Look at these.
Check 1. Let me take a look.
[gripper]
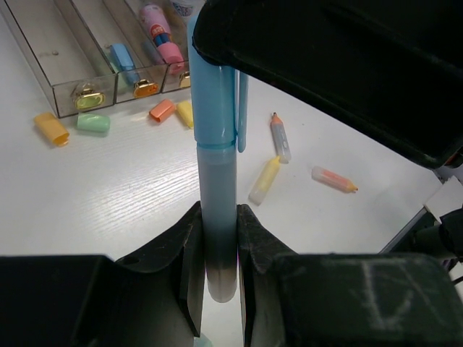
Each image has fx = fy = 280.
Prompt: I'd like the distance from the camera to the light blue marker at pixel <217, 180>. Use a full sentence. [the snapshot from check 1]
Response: The camera sees the light blue marker at pixel <217, 180> at a depth of 10.1 centimetres.

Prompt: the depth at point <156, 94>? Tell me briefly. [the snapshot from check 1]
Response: By my estimate, point <156, 94> is 45.8 centimetres from the camera.

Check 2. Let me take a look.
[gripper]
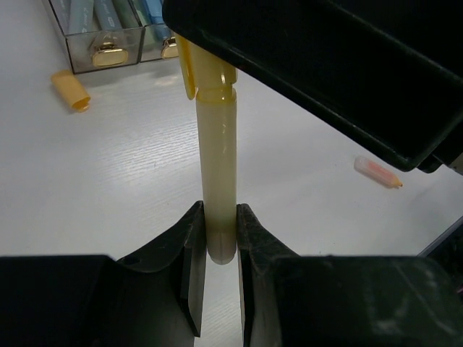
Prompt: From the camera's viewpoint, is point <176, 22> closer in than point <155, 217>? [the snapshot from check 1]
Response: no

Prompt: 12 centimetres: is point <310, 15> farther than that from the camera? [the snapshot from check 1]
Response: no

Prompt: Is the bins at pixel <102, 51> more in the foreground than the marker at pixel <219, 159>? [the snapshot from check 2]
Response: no

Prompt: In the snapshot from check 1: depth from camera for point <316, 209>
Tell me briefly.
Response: Point <316, 209> lies at roughly 49.2 centimetres from the camera.

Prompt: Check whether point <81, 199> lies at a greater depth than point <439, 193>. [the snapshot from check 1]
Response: no

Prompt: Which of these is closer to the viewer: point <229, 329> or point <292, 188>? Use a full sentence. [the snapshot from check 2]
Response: Between point <229, 329> and point <292, 188>, the one closer to the camera is point <229, 329>.

